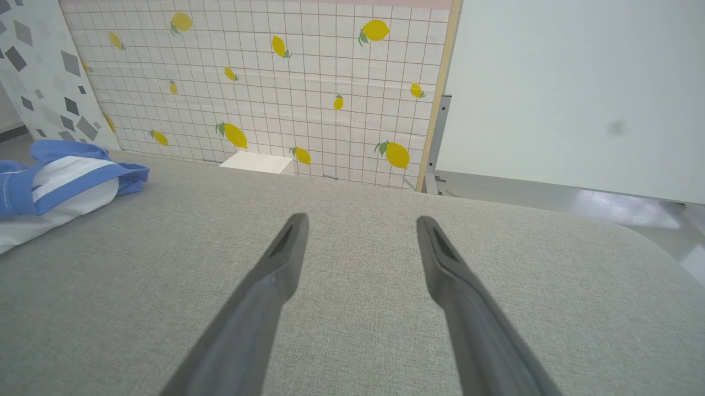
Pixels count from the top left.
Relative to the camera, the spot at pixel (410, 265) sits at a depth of 11.4 in.
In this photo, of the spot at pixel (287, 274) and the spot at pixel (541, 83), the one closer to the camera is the spot at pixel (287, 274).
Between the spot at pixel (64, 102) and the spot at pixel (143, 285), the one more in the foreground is the spot at pixel (143, 285).
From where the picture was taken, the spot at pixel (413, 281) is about 10.7 in away.
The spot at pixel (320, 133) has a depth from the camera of 36.6 in.
